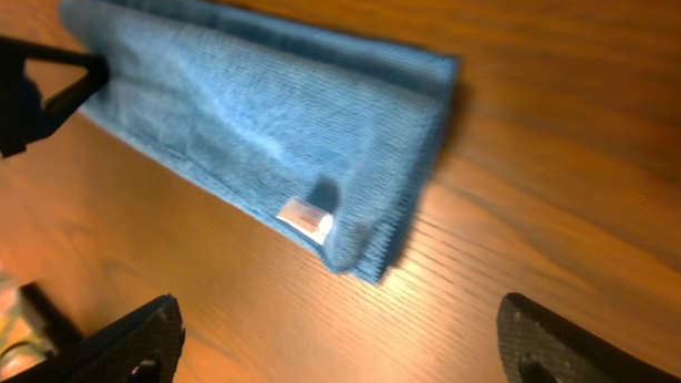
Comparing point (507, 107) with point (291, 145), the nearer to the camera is point (507, 107).
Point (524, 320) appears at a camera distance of 83mm.
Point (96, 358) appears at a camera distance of 63mm.
